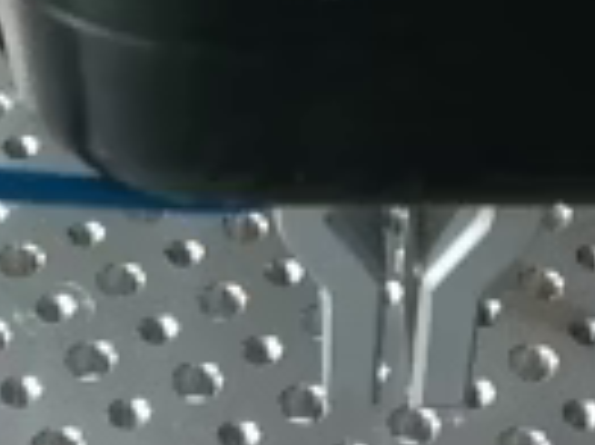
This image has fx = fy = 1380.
Along the viewing direction, how far away is point (361, 6)?
The camera is 3.1 inches from point (361, 6).
Along the viewing direction, how far away is point (61, 338)?
The camera is 9.9 inches from point (61, 338).
Along the viewing direction, how far away is point (529, 133)?
The camera is 3.5 inches from point (529, 133).
Along the viewing direction, how far away is point (488, 397)?
The camera is 9.9 inches from point (488, 397).
Along the viewing direction, how far away is point (442, 133)?
The camera is 3.5 inches from point (442, 133).
Along the viewing direction, how far away is point (565, 401)?
The camera is 9.8 inches from point (565, 401).
